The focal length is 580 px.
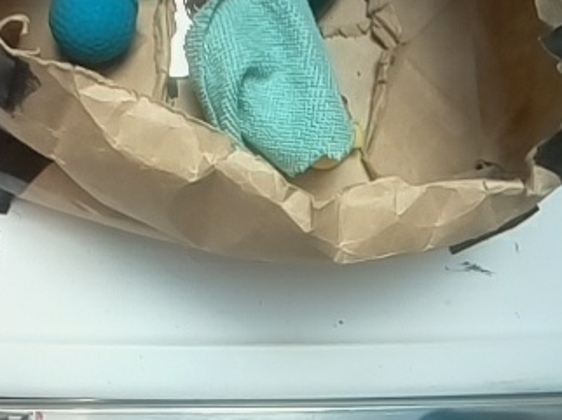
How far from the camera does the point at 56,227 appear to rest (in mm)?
268

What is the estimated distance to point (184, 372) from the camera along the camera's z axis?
269mm

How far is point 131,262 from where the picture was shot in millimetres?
273

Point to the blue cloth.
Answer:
(280,72)

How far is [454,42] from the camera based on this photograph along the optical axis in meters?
0.304

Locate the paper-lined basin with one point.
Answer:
(154, 166)
